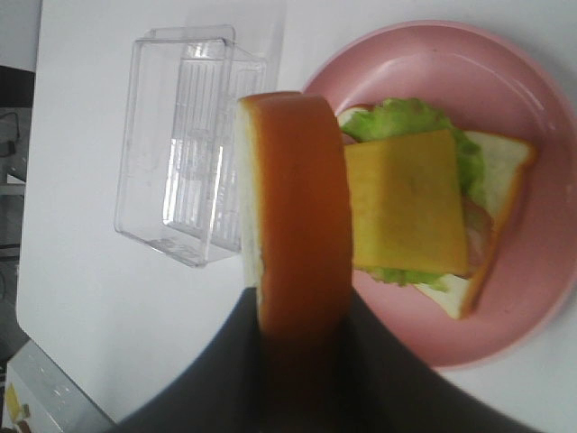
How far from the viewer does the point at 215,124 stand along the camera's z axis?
0.420m

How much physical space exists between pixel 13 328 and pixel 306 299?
3.019m

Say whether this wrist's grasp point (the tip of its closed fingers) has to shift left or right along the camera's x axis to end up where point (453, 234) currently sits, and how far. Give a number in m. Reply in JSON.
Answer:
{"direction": "right", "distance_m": 0.091}

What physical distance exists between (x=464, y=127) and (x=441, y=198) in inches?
2.11

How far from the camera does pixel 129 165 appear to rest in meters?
0.458

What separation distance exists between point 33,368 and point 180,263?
3.393ft

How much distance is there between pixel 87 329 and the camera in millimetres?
576

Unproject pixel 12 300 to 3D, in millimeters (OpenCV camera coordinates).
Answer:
(-1586, 575, 2609)

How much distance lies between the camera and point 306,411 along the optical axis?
0.098 metres

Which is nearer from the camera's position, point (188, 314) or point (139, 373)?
point (188, 314)

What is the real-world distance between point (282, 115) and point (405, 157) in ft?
0.586

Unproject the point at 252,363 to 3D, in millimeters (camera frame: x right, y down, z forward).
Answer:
(-7, 30, 84)

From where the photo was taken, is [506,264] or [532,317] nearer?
[532,317]

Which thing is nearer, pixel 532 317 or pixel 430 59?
pixel 532 317

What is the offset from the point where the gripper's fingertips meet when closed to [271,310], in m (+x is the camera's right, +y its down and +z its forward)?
(-0.004, -0.008, -0.027)

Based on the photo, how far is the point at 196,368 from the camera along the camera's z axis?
80 millimetres

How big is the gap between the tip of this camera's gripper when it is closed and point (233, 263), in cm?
29.6

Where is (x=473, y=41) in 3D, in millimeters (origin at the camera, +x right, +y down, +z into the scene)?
(104, -89, 256)

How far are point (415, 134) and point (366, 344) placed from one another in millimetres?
200

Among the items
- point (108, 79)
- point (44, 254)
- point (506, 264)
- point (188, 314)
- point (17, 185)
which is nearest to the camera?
point (506, 264)

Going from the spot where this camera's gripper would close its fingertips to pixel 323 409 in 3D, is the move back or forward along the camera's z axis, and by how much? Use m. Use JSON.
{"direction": "back", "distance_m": 0.022}

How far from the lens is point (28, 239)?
0.704m

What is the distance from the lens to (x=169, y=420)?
63 mm

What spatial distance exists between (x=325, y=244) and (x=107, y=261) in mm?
513

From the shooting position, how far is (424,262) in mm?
260

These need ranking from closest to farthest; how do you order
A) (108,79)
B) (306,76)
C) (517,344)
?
(517,344), (306,76), (108,79)

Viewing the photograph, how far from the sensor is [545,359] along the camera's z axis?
9.98 inches
